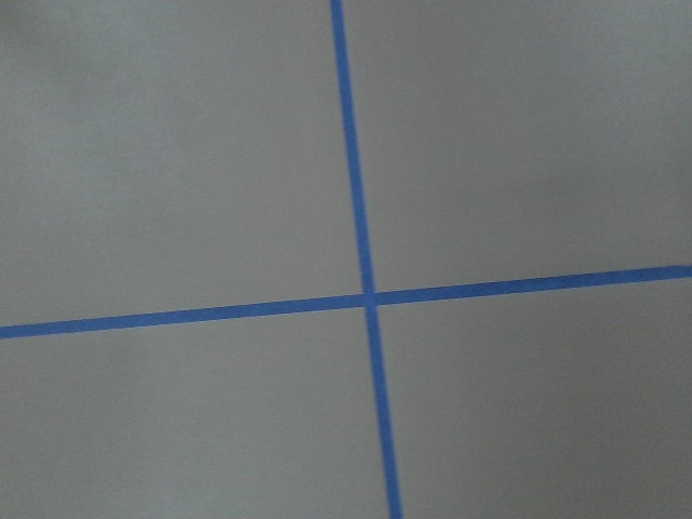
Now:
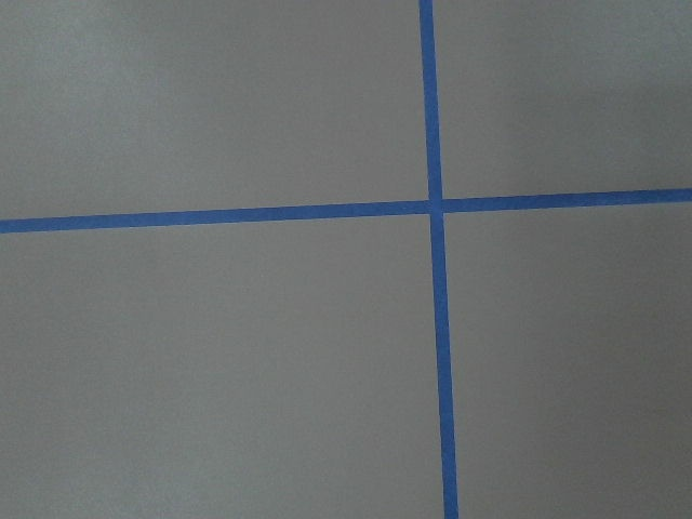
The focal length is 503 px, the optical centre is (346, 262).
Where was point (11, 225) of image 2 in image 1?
out of view
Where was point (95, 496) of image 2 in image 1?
out of view
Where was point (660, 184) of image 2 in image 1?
[585, 268]
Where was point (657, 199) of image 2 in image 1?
[584, 283]
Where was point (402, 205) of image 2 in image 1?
[338, 300]
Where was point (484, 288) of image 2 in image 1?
[419, 376]
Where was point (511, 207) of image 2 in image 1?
[441, 297]
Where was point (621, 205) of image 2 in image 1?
[547, 291]
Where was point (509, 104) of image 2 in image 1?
[434, 199]
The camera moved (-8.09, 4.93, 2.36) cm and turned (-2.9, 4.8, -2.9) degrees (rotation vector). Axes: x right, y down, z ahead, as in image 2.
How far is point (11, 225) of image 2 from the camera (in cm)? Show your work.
In image 1: out of view, so can't triangulate
Depth by eye ≈ 37.6 cm
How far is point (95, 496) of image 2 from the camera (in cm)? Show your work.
In image 1: out of view, so can't triangulate
Depth by eye ≈ 36.6 cm
